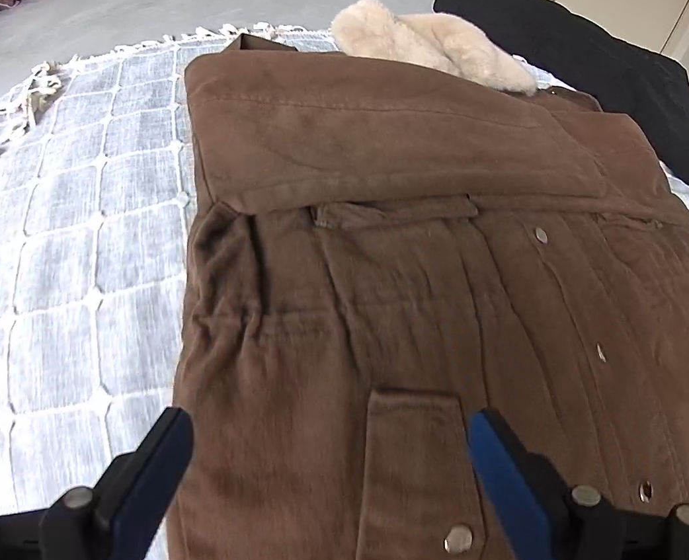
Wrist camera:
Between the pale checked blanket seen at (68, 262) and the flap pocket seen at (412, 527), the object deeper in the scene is the pale checked blanket.
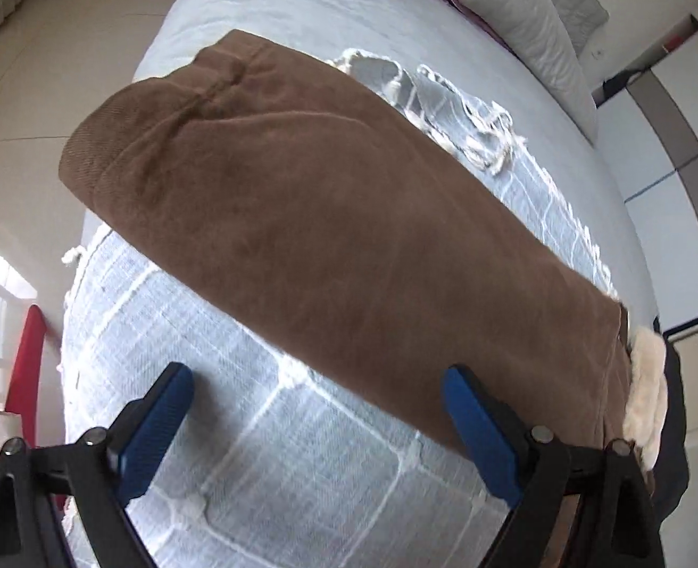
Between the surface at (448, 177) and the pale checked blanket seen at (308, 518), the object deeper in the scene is the surface at (448, 177).
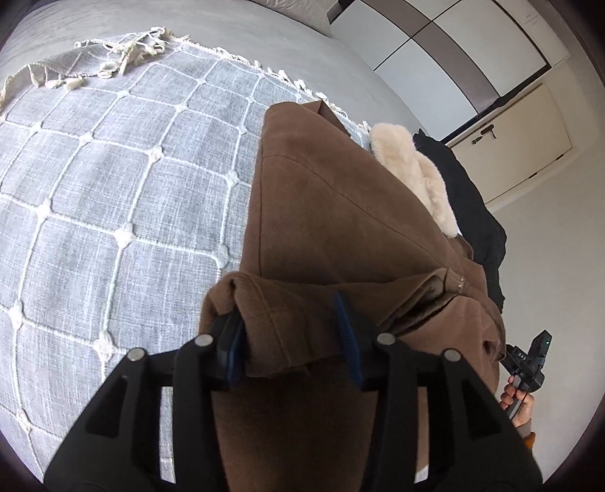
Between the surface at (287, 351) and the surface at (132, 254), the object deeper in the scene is the surface at (132, 254).
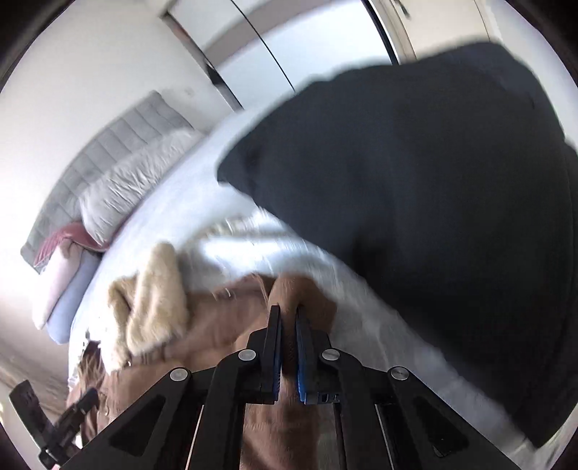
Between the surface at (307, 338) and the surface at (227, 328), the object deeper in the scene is the surface at (227, 328).
